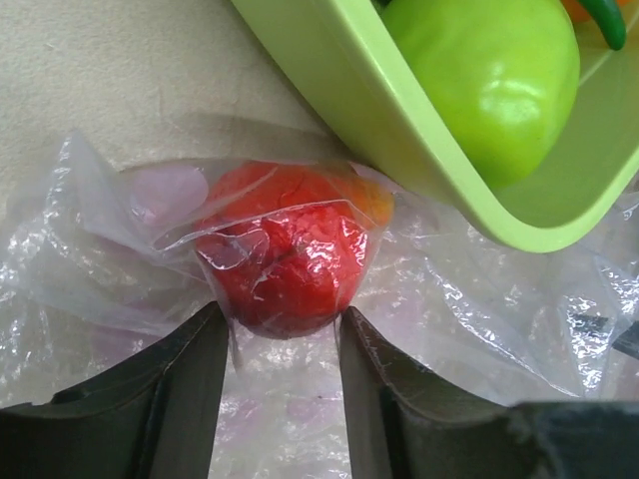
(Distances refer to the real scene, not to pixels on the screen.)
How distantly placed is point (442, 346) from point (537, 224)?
0.113 metres

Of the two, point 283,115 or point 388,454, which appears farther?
point 283,115

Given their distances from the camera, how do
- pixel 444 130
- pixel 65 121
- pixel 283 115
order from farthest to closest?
1. pixel 283 115
2. pixel 65 121
3. pixel 444 130

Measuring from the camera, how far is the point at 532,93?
0.134 metres

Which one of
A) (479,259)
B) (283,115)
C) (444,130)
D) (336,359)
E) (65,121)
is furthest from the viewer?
(479,259)

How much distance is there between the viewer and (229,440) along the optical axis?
0.179m

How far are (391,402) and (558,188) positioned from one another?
13.5 cm

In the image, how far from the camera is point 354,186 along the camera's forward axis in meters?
0.137

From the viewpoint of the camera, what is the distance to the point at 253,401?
0.183 m

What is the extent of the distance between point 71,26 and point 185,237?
7.3 centimetres

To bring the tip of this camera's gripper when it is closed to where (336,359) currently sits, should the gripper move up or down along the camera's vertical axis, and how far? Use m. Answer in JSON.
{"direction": "down", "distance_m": 0.032}

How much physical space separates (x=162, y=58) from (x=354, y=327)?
0.110 meters

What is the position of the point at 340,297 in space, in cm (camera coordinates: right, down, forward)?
(0.6, 1.8, 13.0)

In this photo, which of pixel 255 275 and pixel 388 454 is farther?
pixel 255 275

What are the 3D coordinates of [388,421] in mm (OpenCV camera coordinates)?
(10, 27, 63)

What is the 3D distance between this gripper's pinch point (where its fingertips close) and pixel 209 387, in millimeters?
44

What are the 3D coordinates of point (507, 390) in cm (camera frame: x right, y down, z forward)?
(11.3, 9.1, 26.1)

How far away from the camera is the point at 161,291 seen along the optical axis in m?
0.154

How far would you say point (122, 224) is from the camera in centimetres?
14.3

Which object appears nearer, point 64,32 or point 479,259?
point 64,32

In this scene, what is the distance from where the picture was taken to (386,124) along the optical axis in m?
0.127

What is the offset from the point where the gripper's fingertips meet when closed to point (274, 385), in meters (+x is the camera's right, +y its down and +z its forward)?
(-0.008, 0.039, 0.040)

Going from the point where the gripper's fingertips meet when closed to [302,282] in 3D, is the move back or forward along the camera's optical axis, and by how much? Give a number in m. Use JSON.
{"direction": "back", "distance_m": 0.026}

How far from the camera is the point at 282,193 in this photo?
124 millimetres

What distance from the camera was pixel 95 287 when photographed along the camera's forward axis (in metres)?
0.142

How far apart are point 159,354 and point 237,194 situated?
5.2 cm

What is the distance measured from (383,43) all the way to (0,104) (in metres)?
0.110
